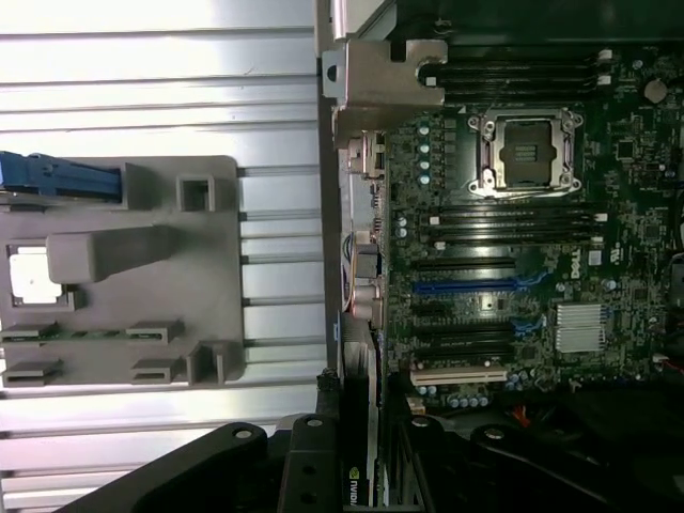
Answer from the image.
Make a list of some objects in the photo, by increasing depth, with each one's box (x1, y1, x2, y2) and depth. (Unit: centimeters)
- blue plastic part: [0, 152, 122, 202]; 24.1 cm
- green computer motherboard: [382, 47, 683, 410]; 37.6 cm
- blue plastic part: [414, 273, 547, 295]; 37.6 cm
- blue plastic part: [511, 316, 544, 337]; 37.6 cm
- silver heatsink: [556, 304, 606, 354]; 38.2 cm

